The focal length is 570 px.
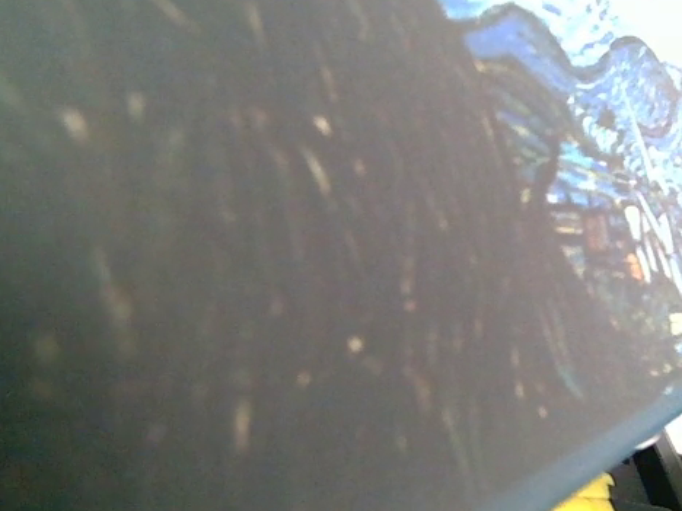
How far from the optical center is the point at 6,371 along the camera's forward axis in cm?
3.0

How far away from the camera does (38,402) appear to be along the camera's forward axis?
3.1 centimetres

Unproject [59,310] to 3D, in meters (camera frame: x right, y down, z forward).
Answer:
(-0.015, 0.003, 0.031)

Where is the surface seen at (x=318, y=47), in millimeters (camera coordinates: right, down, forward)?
(-2, -15, 42)

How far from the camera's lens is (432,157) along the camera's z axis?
4.8cm

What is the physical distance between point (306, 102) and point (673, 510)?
14.1 centimetres

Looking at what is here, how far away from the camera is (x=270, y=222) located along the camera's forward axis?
3.8 centimetres

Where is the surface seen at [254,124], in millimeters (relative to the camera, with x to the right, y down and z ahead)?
(-6, -8, 38)

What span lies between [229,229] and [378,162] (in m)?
0.014

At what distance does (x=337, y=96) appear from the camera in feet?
0.140

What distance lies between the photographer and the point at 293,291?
0.038m

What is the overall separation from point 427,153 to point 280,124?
0.55 inches

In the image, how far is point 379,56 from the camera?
4.6cm

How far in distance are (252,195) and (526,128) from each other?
0.104 feet

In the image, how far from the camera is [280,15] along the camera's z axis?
4.1cm

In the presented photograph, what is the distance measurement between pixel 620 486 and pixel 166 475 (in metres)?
0.130

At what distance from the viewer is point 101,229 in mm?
31
